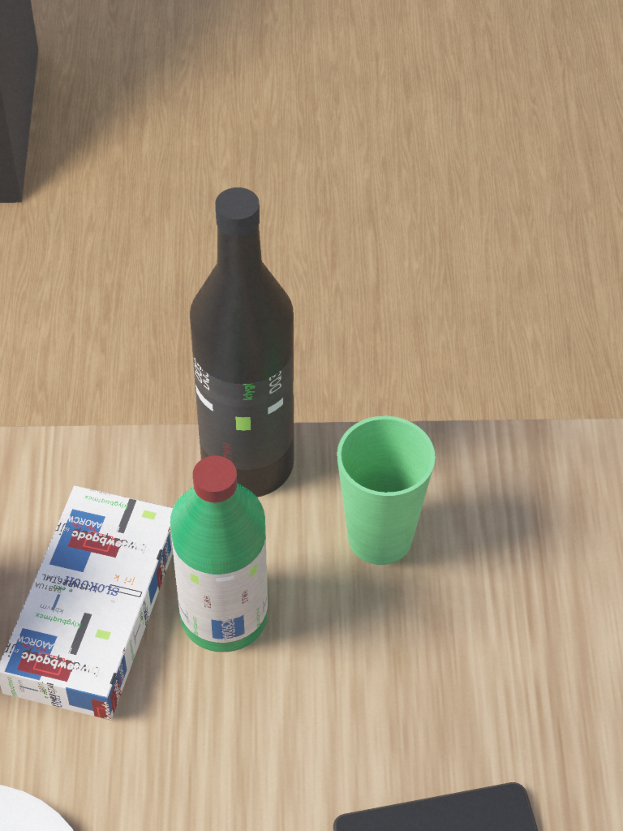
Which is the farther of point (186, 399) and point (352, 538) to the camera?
point (186, 399)

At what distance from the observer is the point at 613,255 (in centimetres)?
242.7

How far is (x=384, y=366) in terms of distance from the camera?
230.4 centimetres

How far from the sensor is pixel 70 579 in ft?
4.23

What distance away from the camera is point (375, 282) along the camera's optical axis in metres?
2.39

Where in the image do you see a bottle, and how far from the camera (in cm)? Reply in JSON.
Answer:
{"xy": [220, 558], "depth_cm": 119.0}

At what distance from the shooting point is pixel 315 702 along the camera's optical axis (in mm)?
1271

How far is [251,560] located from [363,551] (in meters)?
0.15

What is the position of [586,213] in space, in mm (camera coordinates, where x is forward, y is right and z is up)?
(2475, 398, 291)

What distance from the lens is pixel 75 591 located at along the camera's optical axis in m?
1.28

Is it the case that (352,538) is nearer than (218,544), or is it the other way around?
(218,544)

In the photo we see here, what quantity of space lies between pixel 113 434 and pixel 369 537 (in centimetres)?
24.7

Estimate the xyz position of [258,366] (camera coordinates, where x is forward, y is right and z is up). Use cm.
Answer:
(124.6, -3.9, 3.6)

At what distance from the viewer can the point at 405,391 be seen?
2279 mm

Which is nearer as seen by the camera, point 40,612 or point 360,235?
point 40,612

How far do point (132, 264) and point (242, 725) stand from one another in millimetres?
1250

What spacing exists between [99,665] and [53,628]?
47mm

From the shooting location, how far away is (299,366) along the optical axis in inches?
90.67
